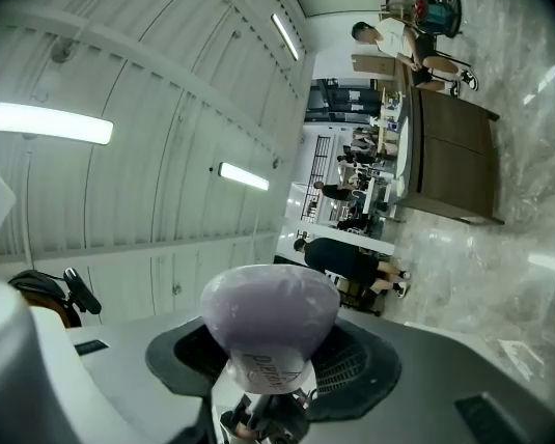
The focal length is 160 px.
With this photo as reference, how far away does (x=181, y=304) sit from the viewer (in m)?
2.006

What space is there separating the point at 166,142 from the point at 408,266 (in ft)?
11.390

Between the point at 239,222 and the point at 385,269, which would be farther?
the point at 239,222

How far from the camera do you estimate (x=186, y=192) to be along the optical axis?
1.775 meters

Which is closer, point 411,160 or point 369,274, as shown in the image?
point 411,160

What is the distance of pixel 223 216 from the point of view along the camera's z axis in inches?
98.20

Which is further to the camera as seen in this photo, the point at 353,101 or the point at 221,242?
the point at 353,101

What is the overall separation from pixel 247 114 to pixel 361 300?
4.208 metres

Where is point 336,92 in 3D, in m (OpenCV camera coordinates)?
(2.280, -4.931, 4.872)

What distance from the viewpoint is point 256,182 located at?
252.7 centimetres

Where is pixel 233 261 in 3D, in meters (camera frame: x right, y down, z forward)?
(-0.879, 0.807, 3.039)

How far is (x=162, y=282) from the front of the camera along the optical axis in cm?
168.6

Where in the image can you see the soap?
[270, 310]

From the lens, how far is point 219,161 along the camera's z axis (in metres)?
2.125

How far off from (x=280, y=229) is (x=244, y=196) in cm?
140.0

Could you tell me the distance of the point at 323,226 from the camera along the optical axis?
3427mm

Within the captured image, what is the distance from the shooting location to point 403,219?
2606 mm

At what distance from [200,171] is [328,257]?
80.88 inches
